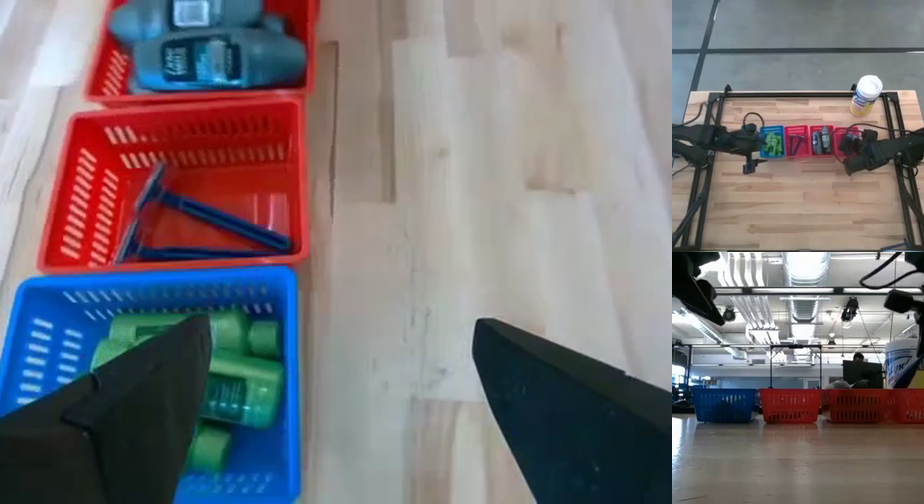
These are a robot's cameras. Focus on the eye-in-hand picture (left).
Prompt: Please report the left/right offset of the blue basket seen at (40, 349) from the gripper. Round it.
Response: left 16cm

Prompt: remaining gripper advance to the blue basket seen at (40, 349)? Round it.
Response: about 12cm

